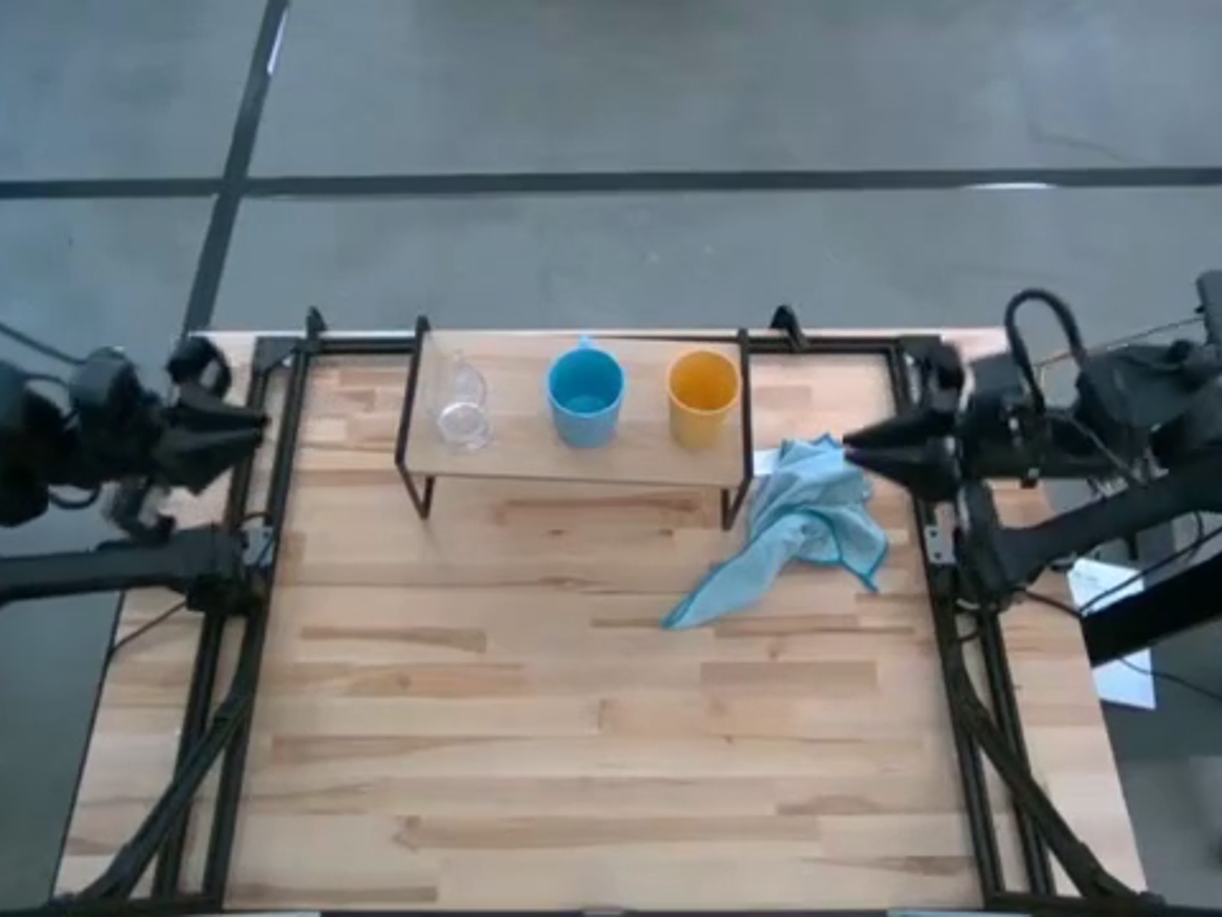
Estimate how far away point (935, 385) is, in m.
0.672
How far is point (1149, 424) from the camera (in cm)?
52.3
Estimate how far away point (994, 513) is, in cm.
55.8
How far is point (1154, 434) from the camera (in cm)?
53.6
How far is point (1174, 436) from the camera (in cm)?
56.6
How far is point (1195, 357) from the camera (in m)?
0.527
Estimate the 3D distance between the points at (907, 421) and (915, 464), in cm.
4.1
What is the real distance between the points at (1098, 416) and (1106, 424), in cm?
0.7
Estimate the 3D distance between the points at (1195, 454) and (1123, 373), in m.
0.100
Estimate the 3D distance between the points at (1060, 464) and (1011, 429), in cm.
7.6
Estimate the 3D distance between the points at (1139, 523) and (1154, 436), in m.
0.338
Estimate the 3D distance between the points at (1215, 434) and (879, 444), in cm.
22.5
